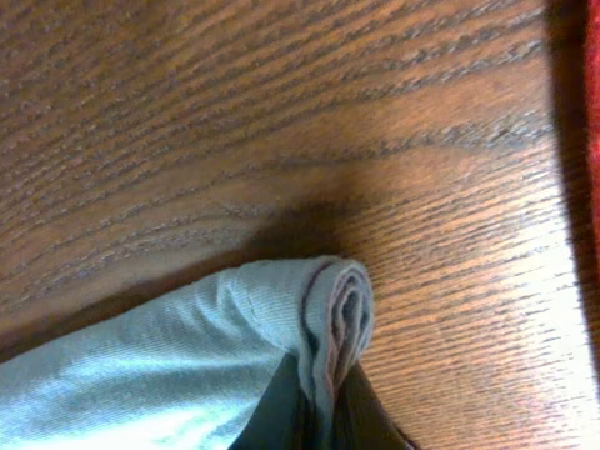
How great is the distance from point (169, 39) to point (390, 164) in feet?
0.16

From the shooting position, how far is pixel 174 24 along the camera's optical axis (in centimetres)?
7.7

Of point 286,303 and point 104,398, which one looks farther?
point 104,398

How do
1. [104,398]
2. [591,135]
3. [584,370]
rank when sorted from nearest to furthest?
[591,135] < [584,370] < [104,398]

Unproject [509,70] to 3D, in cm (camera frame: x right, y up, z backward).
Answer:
(3.6, 2.6, -6.7)

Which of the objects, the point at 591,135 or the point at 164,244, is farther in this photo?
the point at 164,244

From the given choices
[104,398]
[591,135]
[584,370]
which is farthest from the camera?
[104,398]

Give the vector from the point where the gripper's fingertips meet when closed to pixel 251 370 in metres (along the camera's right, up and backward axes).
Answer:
(-0.015, 0.001, 0.000)

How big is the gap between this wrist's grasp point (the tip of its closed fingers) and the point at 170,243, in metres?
0.05

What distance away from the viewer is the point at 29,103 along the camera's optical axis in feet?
0.30

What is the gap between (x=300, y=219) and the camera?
0.09m

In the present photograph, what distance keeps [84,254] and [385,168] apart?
0.08m

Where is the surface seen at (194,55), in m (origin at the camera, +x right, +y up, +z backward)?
(-0.020, 0.033, -0.078)

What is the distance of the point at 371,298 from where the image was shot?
87 mm

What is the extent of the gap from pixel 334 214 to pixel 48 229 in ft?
0.24

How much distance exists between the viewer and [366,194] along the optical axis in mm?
81

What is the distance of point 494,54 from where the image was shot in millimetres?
67

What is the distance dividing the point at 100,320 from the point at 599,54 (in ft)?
0.40

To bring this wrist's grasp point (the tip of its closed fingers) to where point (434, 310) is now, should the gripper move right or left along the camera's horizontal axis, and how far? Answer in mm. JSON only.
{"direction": "right", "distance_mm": 25}

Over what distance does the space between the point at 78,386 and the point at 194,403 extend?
0.03m

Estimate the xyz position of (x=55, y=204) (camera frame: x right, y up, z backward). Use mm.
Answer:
(-58, 5, -99)

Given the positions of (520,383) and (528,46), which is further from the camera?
(520,383)

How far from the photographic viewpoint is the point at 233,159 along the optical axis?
0.278ft

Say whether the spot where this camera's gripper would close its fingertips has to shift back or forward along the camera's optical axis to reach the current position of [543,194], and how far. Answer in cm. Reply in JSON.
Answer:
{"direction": "back", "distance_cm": 2.2}

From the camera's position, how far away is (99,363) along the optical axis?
0.10m

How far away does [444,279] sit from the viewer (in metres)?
0.08

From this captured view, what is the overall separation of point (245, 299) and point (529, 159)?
0.06m
